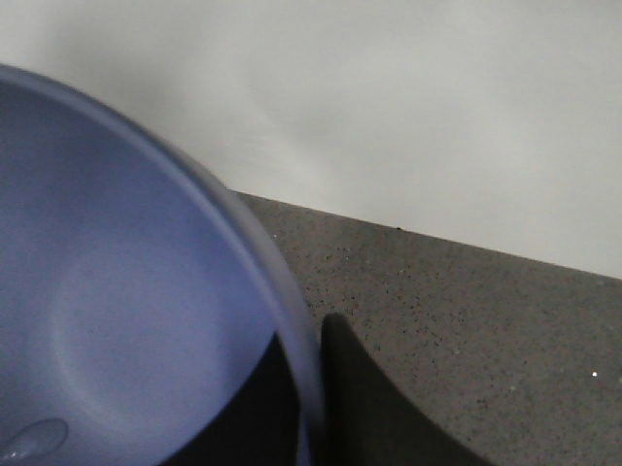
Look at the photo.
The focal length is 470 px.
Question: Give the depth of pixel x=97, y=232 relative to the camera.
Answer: 15.0 centimetres

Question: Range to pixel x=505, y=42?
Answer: 28.1 centimetres

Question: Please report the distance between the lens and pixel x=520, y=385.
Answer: 39.3 centimetres

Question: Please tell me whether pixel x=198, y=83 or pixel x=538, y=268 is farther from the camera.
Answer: pixel x=538, y=268

